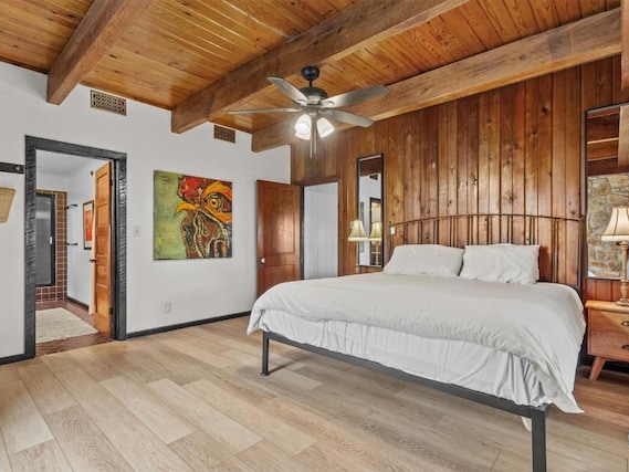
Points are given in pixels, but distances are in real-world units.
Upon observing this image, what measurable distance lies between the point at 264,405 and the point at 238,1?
2865mm

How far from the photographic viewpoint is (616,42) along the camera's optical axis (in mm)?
2593

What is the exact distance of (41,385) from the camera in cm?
276

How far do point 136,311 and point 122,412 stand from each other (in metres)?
2.04

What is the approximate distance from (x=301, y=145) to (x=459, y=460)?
4.82 meters

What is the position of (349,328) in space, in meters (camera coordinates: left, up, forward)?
(-0.25, -0.66, 2.49)

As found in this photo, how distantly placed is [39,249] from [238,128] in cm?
479

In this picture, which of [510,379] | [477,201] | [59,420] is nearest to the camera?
[510,379]

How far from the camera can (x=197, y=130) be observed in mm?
4773

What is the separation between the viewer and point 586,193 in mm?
3335

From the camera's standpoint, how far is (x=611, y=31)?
2606 mm

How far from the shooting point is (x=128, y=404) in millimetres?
2448

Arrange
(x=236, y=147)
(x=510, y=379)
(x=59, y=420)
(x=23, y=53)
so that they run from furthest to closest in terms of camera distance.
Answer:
(x=236, y=147)
(x=23, y=53)
(x=59, y=420)
(x=510, y=379)

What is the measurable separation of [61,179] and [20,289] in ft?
14.6

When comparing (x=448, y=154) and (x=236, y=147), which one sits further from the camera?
(x=236, y=147)

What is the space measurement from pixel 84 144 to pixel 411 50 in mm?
3496

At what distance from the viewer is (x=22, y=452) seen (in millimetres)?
1882

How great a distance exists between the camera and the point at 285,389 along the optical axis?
2708 millimetres

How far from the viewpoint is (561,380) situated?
1.65 m

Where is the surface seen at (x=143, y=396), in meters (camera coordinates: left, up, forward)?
(1.27, -1.19, 2.58)

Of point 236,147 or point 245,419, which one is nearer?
point 245,419

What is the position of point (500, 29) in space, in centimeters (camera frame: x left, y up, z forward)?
(-151, 168, 287)

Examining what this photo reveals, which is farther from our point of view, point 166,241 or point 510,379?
point 166,241
